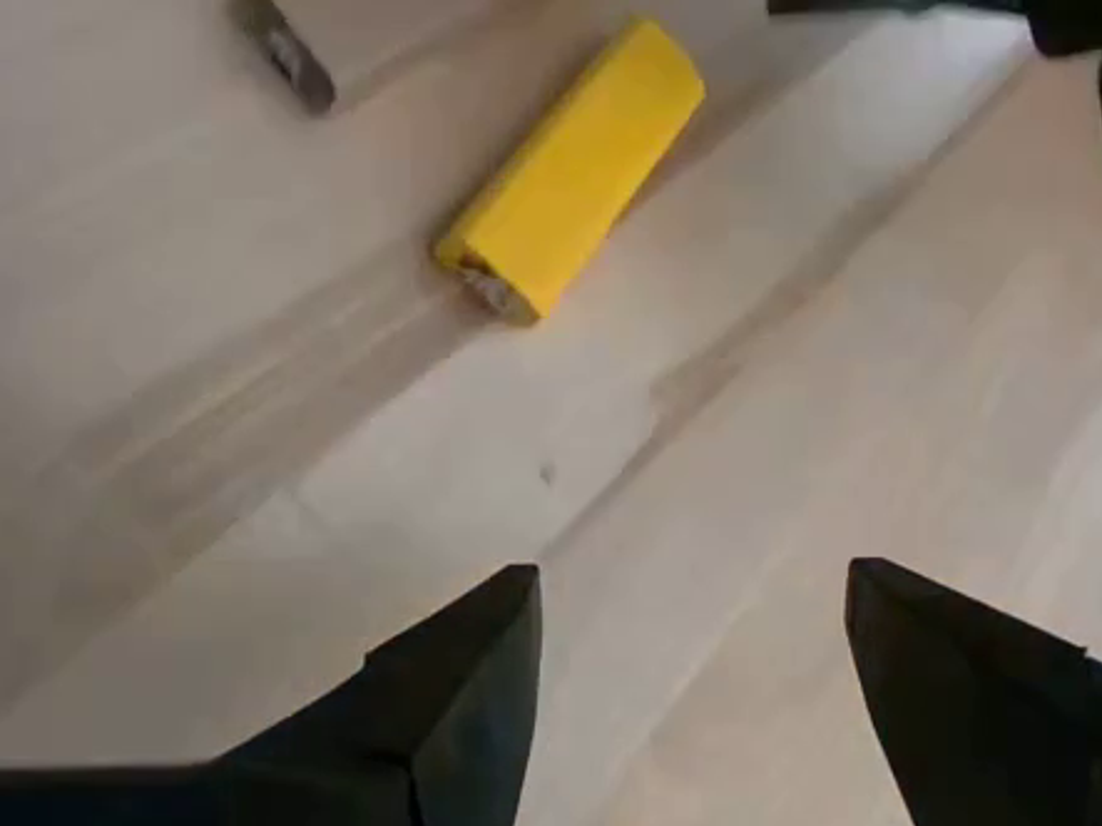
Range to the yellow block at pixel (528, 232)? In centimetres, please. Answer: About 16 cm from the camera.
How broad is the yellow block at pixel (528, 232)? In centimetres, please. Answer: My estimate is 2 cm.
